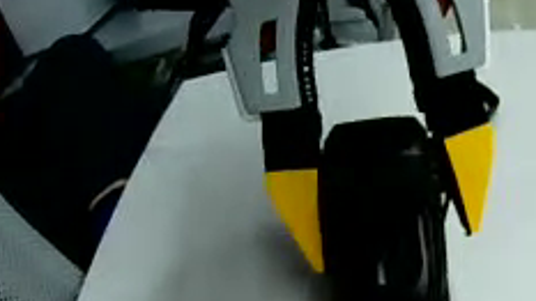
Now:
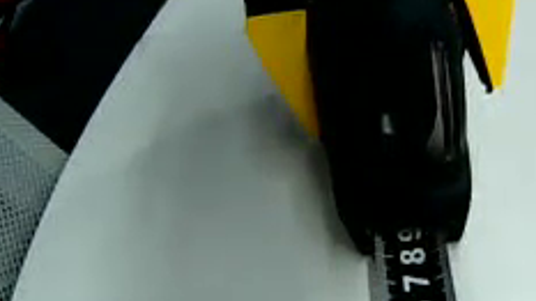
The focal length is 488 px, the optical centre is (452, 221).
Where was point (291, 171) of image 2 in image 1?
[296, 297]
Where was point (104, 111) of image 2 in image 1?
[111, 230]
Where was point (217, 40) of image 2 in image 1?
[214, 164]
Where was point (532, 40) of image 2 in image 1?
[505, 166]
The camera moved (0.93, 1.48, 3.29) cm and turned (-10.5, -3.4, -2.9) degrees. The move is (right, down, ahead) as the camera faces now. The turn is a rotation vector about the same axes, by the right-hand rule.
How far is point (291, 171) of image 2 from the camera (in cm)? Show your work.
In image 1: (296, 297)
Lens distortion: too large to triangulate
Estimated depth ≈ 20.6 cm
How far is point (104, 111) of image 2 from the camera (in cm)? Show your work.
In image 1: (111, 230)
Lens distortion: too large to triangulate
Estimated depth ≈ 25.3 cm
